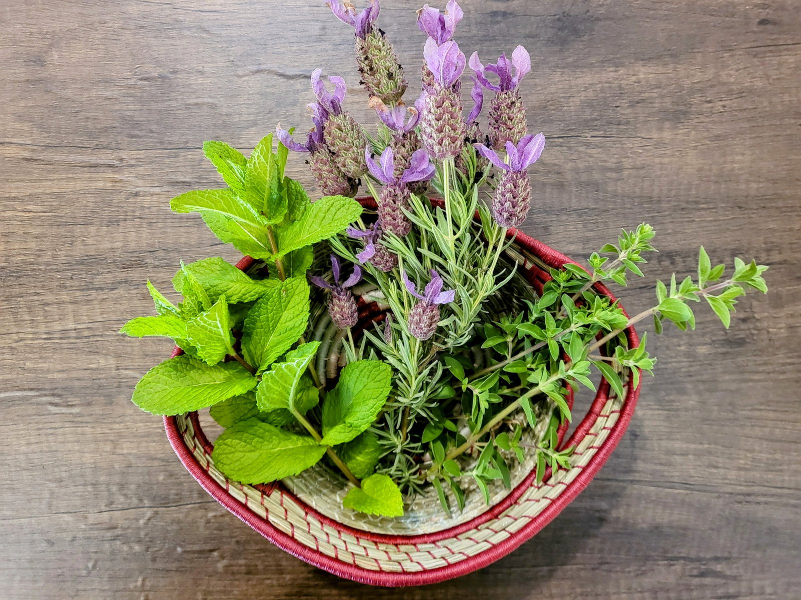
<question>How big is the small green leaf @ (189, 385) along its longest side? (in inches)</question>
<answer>It's about 2.1in long.</answer>
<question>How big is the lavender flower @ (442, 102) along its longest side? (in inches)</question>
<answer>It's about 1.8in long.</answer>
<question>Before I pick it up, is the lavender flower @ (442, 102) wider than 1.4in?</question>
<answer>Nope</answer>
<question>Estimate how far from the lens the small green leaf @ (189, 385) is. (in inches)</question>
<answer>Estimated at 12.0in.</answer>
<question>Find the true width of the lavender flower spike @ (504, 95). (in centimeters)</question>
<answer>Maybe 1.6cm.</answer>
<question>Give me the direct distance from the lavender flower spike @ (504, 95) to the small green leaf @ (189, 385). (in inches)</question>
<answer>About 7.5in apart.</answer>
